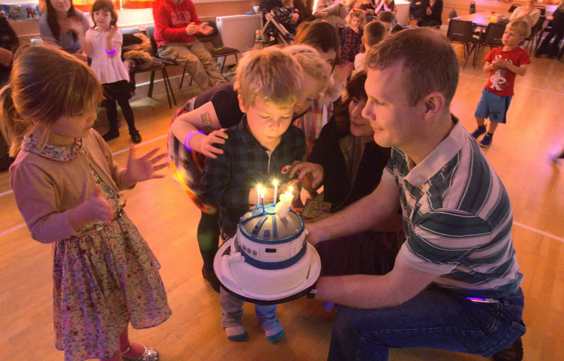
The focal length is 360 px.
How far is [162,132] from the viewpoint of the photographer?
451 centimetres

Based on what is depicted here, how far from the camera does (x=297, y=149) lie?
5.89 feet

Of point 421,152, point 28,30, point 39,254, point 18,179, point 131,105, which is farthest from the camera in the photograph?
point 131,105

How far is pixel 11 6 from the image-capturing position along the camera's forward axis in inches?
163

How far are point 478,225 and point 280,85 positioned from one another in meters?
0.87

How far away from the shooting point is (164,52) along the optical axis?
5.18 m

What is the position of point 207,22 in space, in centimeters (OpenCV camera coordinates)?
(-121, -257, 592)

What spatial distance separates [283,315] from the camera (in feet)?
6.98

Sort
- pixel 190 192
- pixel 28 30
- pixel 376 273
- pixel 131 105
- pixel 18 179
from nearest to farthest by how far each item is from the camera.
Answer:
pixel 18 179
pixel 376 273
pixel 190 192
pixel 28 30
pixel 131 105

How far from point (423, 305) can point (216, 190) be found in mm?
978

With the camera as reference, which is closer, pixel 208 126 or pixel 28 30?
pixel 208 126

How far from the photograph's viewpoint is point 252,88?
1439 mm

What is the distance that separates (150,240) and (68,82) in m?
1.66

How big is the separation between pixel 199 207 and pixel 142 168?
0.63 metres

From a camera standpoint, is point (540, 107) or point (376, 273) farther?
point (540, 107)

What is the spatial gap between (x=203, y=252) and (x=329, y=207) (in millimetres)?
800

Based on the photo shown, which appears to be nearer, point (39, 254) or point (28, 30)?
point (39, 254)

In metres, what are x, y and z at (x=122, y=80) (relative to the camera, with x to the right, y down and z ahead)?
(-1.81, -1.13, 4.12)

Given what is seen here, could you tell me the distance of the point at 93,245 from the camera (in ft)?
4.51

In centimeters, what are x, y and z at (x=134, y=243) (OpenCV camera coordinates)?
(-60, 26, 149)

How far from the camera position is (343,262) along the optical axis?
1.75 m

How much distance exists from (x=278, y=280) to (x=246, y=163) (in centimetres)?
64

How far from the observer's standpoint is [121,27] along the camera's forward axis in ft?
17.4
